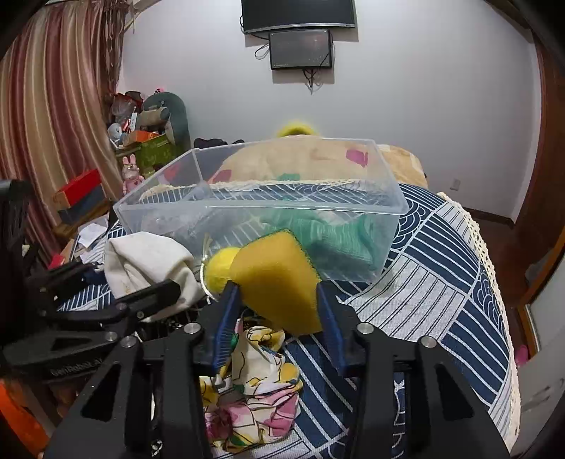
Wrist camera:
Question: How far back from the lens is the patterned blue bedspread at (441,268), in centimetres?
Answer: 14.0

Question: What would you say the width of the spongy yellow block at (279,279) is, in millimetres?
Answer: 41

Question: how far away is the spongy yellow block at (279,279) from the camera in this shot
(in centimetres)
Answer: 10.0

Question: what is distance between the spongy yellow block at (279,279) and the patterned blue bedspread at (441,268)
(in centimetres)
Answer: 14.0

